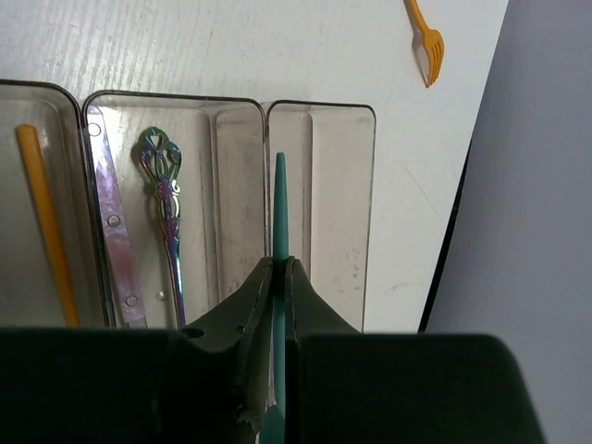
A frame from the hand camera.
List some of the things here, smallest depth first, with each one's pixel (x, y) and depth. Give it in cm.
- orange utensil handle: [28, 138], 16.3 cm
- clear plastic tray: [29, 293], 17.9 cm
- purple knife handle: [125, 279], 19.8 cm
- iridescent metal utensil: [160, 158], 20.1 cm
- clear plastic tray: [223, 175], 22.0 cm
- clear plastic tray: [328, 148], 26.1 cm
- orange plastic fork: [433, 43], 31.3 cm

